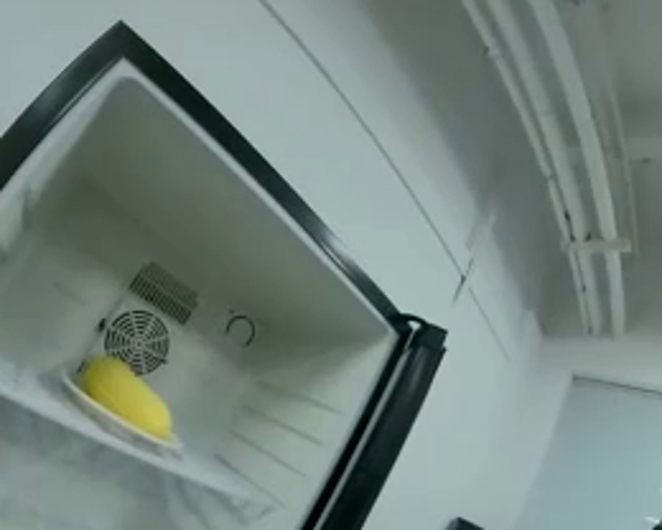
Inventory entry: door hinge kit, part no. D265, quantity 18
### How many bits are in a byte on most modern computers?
eight

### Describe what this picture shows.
A tilted view shows an open fridge-like compartment with a yellow, corn-like object on a white plate inside, and white walls and pipes in the room around it.

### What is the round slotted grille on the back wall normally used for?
letting air flow through

### Pixel (299, 44) and the corn at (126, 393): which is further from the camera?
pixel (299, 44)

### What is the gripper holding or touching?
nothing; no gripper is visible

### Am I right that pixel (126, 518) is closer to the camera than pixel (543, 312), or not?
yes

### Please report the distance between the lens and pixel (385, 314).
16.8 inches

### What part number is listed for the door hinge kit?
D265

